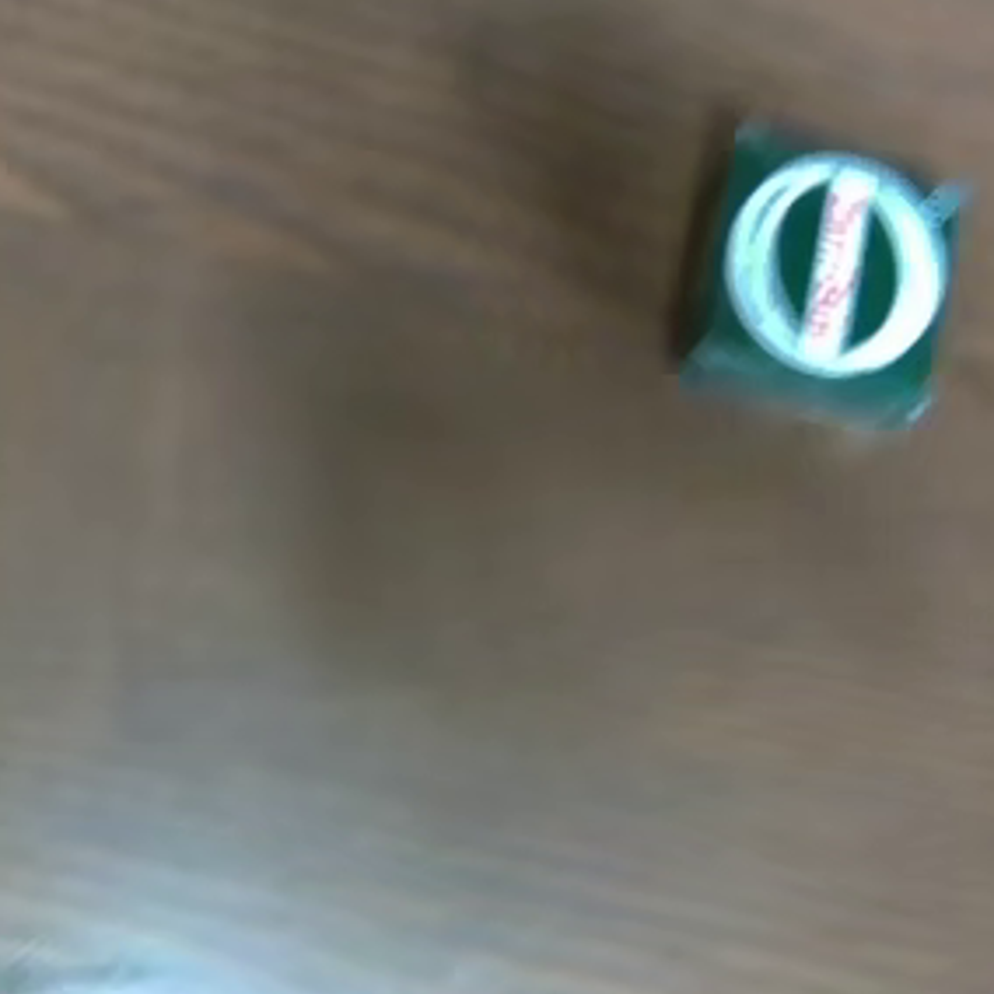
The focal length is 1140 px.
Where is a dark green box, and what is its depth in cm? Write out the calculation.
Position in the image: (824, 260)
Endpoints: (796, 403), (855, 154)
Size in the image = √((855 − 796)² + (403 − 154)²) = 256 px
True size ≈ 6.8 cm
Depth = focal length × true size / size in the image = 1140 × 6.8 / 256 = 30.3 cm
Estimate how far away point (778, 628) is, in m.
0.303
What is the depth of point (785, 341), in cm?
28.6
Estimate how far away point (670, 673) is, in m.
0.298
